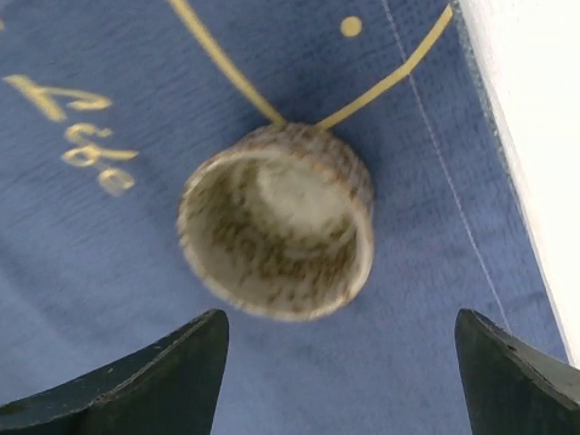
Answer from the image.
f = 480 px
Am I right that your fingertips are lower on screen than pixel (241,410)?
No
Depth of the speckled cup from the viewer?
20.8 cm
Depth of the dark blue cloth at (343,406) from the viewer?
27.1 cm
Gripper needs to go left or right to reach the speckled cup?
Left
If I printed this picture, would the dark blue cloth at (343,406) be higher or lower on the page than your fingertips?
Lower
